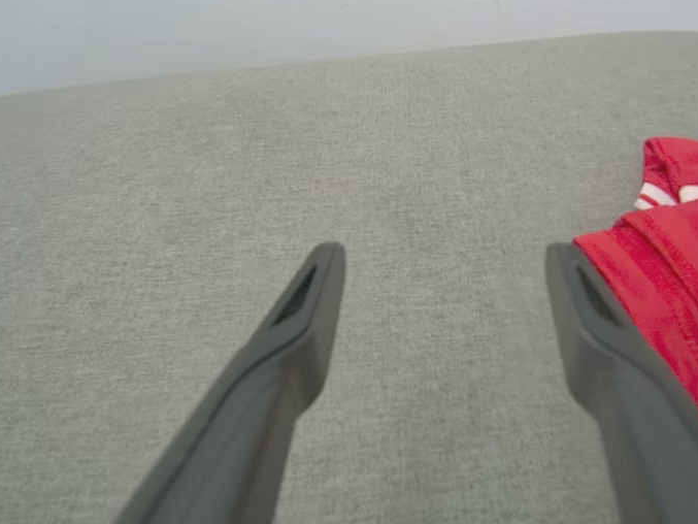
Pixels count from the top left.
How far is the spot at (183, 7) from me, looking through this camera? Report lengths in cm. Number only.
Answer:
52.9
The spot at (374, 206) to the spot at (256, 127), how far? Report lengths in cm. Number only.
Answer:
11.1
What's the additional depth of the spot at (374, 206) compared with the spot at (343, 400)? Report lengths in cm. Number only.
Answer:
6.1
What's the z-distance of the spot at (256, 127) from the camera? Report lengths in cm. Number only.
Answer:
30.7
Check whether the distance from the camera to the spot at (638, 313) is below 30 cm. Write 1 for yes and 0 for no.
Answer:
1
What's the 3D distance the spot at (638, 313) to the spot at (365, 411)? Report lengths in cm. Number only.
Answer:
9.5
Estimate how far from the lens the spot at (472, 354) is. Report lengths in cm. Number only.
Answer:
17.7
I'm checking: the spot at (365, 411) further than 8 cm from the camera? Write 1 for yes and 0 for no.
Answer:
1
